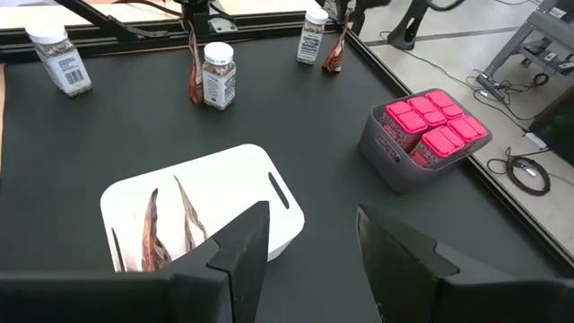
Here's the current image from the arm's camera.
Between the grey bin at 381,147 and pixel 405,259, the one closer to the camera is pixel 405,259.
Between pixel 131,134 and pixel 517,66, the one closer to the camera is pixel 131,134.
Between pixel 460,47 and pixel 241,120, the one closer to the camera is pixel 241,120.
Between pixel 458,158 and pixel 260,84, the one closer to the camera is pixel 458,158.
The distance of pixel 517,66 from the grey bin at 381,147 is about 312.5 cm.
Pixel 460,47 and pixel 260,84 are 293.5 cm apart.
